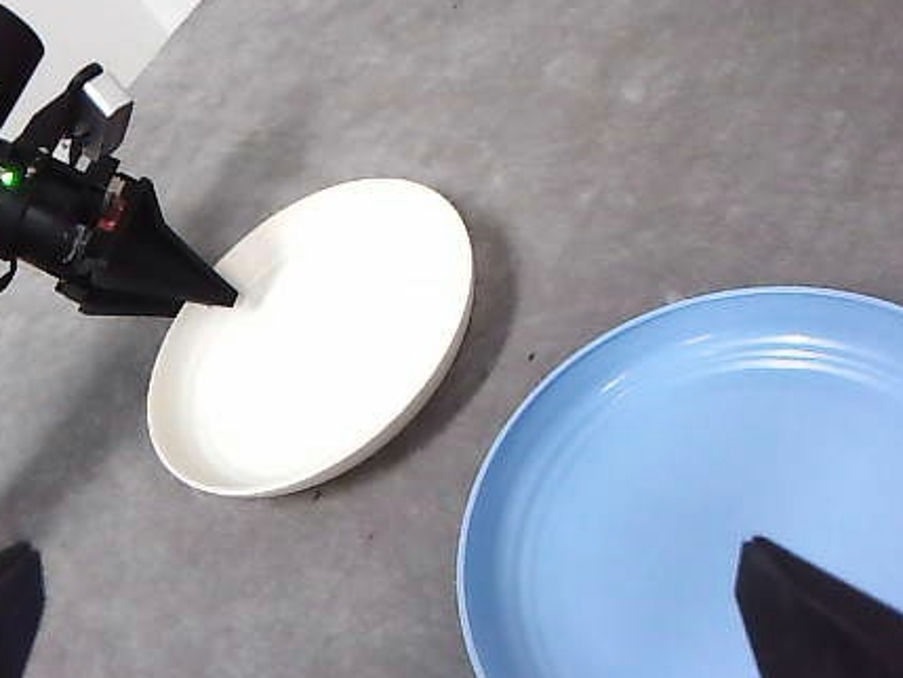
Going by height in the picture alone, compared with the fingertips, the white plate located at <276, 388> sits higher.
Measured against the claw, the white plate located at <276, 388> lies left.
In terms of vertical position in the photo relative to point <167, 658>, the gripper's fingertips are further up.
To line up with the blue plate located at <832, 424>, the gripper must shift right.
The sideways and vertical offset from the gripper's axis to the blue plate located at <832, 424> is 15.8 cm to the right and 7.8 cm down.
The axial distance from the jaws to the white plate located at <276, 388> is 36.1 cm.
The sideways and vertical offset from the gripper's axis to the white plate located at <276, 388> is 6.1 cm to the left and 13.5 cm down.
